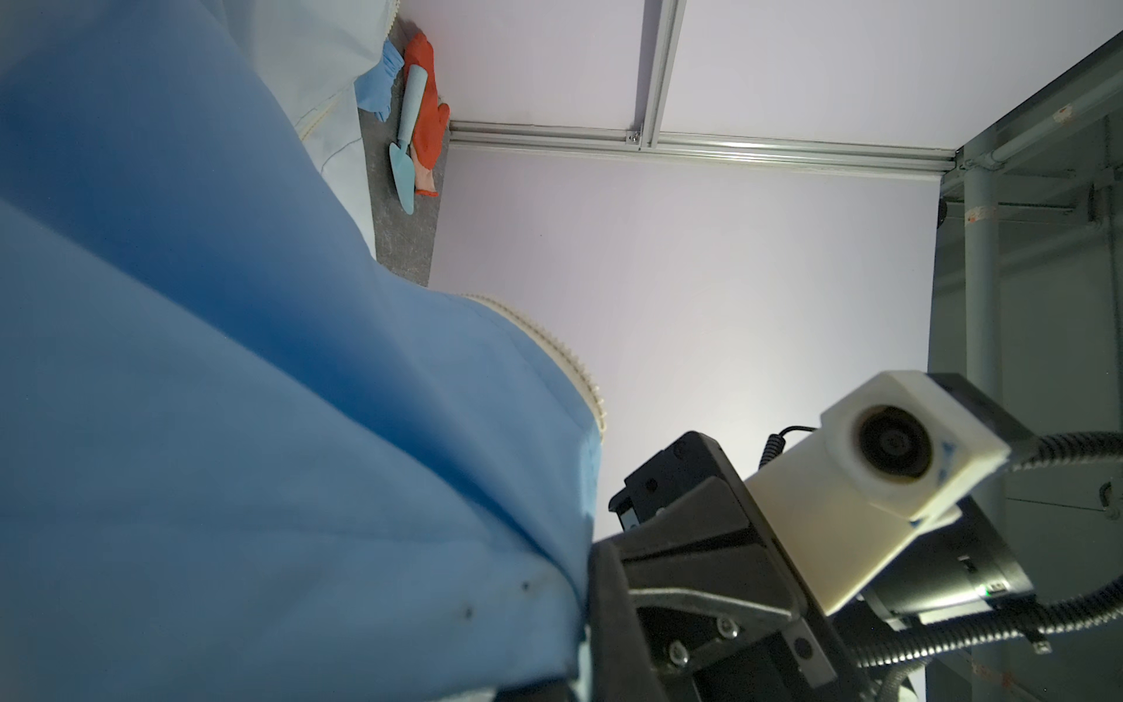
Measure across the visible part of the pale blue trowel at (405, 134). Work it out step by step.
Real span ≈ 18.0 cm
Edges: (399, 197), (413, 65)
Span in the image = √((413 - 399)² + (197 - 65)²) = 133 px
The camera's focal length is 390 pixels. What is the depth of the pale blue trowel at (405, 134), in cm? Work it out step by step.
Distance from the camera = focal length × real span / span in the image = 390 × 18.0 / 133 = 52.8 cm
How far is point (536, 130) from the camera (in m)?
0.77
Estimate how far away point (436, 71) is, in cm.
67.3
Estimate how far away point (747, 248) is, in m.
0.74
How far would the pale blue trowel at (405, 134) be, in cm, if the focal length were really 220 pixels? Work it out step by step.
Distance from the camera = focal length × real span / span in the image = 220 × 18.0 / 133 = 29.8 cm
